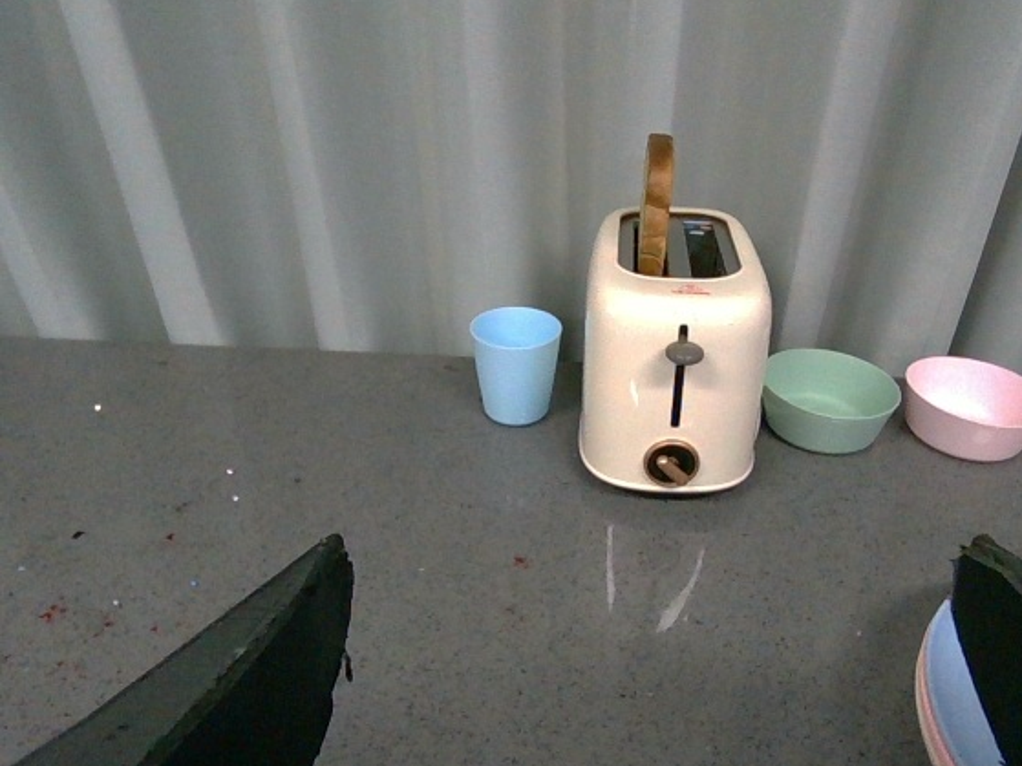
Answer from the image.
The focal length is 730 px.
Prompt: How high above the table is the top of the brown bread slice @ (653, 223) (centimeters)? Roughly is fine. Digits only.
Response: 24

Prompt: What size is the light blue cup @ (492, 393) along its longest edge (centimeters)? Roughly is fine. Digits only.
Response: 11

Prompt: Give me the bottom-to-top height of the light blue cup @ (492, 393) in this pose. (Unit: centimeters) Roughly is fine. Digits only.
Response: 8

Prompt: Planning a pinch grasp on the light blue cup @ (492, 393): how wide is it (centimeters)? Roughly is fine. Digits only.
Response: 7

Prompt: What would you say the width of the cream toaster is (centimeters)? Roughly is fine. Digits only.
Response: 13

